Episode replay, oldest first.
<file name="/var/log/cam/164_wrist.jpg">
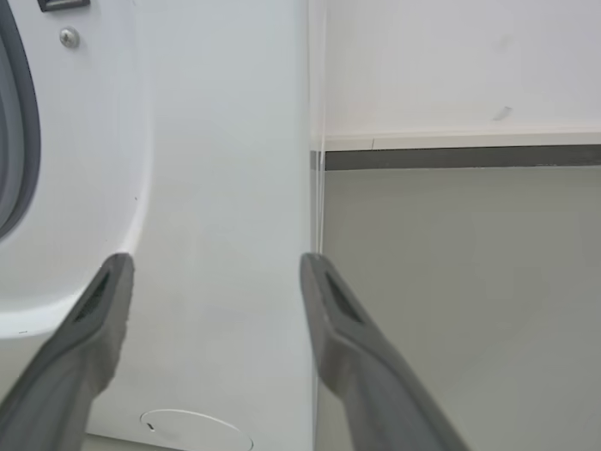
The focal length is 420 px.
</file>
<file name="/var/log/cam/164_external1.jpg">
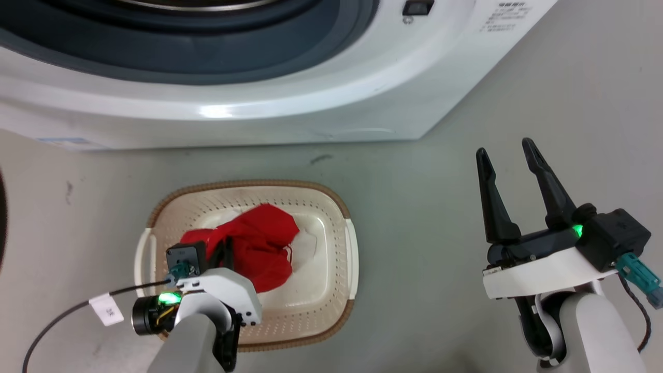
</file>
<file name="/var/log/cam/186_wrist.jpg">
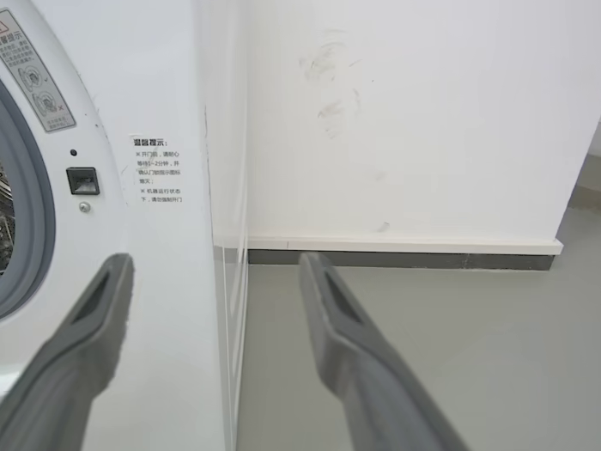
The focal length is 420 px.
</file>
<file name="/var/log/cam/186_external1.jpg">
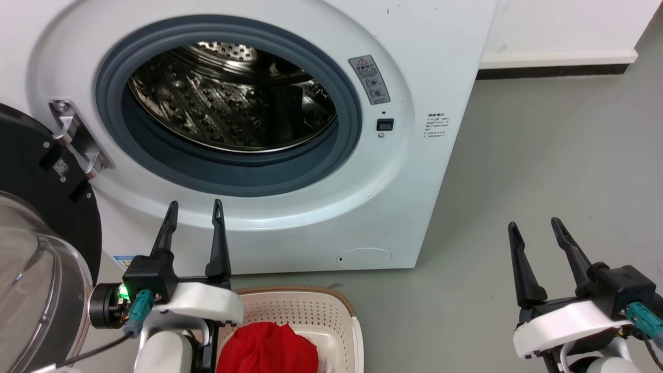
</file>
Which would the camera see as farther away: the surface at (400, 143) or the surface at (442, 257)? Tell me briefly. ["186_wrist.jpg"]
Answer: The surface at (442, 257) is deeper.
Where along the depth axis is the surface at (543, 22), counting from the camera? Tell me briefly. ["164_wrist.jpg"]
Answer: That's 70.1cm.
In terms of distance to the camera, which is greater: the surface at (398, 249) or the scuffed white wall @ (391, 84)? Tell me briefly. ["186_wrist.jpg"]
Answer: The more distant is the surface at (398, 249).
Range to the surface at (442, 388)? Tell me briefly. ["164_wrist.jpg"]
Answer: About 53.5cm.
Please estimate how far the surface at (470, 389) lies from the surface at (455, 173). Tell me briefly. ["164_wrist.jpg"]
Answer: Around 44.0cm.
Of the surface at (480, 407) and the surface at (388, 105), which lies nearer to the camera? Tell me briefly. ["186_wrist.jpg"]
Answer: The surface at (480, 407) is closest.
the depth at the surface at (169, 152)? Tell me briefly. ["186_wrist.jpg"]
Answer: Approximately 26.9cm.
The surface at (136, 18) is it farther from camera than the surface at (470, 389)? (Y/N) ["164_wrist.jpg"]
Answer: N
